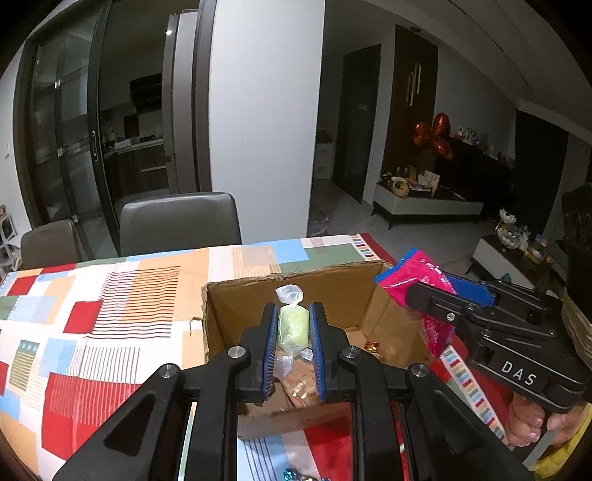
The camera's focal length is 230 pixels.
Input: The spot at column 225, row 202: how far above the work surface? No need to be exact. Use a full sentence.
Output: Relative to the work surface, the height of the spot at column 225, row 202 is 8 cm.
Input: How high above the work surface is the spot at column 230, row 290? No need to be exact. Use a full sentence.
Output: Measured up from the work surface, the spot at column 230, row 290 is at 14 cm.
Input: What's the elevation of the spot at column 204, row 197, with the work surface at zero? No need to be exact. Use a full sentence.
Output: Relative to the work surface, the height of the spot at column 204, row 197 is 10 cm.
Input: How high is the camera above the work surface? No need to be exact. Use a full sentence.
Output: The camera is 32 cm above the work surface.
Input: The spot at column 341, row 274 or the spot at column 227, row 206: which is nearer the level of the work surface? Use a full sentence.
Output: Of the spot at column 341, row 274 and the spot at column 227, row 206, the spot at column 227, row 206 is lower.
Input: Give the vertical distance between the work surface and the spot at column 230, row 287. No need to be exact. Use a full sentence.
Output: The spot at column 230, row 287 is 15 cm above the work surface.
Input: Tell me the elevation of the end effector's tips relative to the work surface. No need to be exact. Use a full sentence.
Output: To bring its tips level with the work surface, the hand must descend 21 cm.
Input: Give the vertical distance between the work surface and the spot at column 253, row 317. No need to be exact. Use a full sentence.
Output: The spot at column 253, row 317 is 9 cm above the work surface.
